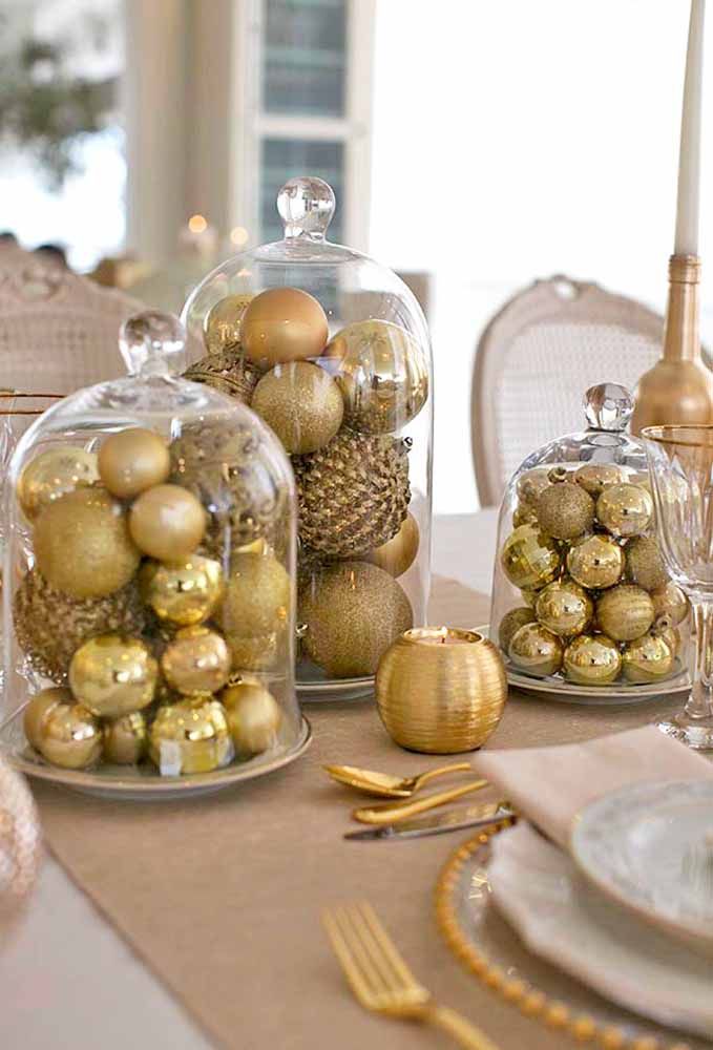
Question: Before I go further, how long is the glass cloche located at (334, 425) (cm)? Roughly is fine. Write numbers in words.
Answer: Forty centimetres

Question: How wide is the glittery gold ornament located at (85, 544), for grasping purposes (cm)? Roughly is fine. Write numbers in words.
Answer: Seven centimetres

Question: Could you tell me the width of the glass cloche located at (334, 425) (cm)? Roughly is fine. Write numbers in words.
Answer: Eighteen centimetres

Question: How far is the gold candle holder located at (441, 690) away from the wicker back chair located at (550, 370) (cm)? Roughly is fine. Write numbers in words.
Answer: One hundred fifty-eight centimetres

Question: How about the gold candle holder located at (441, 690), does it exceed 13 centimetres across? Answer yes or no.
Answer: No

Question: Looking at this photo, what's the depth of the gold candle holder located at (441, 690) (cm)? Roughly is fine. Write numbers in words.
Answer: One hundred fifty-three centimetres

